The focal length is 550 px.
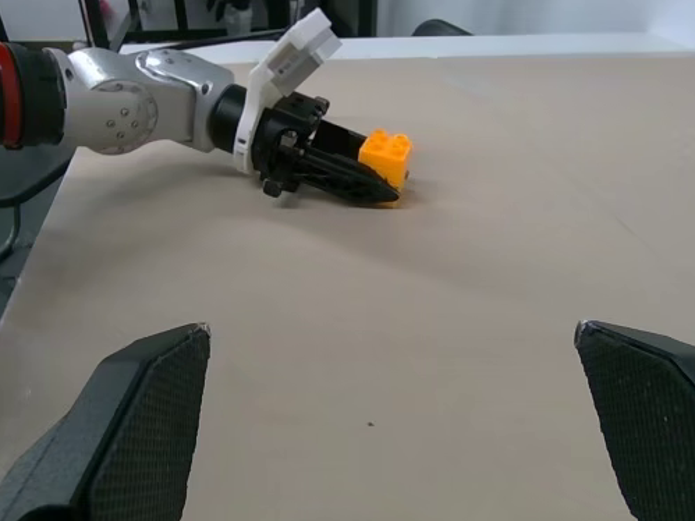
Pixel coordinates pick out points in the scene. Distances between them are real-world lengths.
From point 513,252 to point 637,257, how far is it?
78 millimetres

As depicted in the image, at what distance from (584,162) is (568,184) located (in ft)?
0.16

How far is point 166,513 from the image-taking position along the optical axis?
76 millimetres

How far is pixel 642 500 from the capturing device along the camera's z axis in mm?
81

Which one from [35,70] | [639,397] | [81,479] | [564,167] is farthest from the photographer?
[564,167]

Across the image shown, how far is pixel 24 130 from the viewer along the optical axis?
32.5cm

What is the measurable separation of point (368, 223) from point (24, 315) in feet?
0.69

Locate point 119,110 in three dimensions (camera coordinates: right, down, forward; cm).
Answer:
(-14.5, -9.5, 35.0)

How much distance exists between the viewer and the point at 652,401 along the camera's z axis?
7.9 cm

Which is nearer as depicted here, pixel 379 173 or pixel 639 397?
pixel 639 397

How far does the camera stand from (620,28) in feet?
3.10

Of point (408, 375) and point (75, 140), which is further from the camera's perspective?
point (75, 140)

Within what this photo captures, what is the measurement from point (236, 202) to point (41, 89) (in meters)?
0.14

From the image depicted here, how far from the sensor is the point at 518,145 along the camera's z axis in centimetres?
48.5

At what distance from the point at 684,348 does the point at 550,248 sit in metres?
0.28

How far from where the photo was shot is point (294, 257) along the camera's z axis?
13.22 inches

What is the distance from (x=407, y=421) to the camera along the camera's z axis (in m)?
0.23

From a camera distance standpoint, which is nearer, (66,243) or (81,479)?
(81,479)

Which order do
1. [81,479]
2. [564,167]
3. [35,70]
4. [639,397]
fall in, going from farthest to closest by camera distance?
[564,167] > [35,70] > [639,397] > [81,479]

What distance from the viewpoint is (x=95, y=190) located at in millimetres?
398

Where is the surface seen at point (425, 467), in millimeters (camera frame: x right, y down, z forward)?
(31, 82, 215)

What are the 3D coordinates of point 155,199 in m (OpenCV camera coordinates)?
(-0.136, -0.043, 0.389)

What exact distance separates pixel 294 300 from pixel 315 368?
0.05 metres
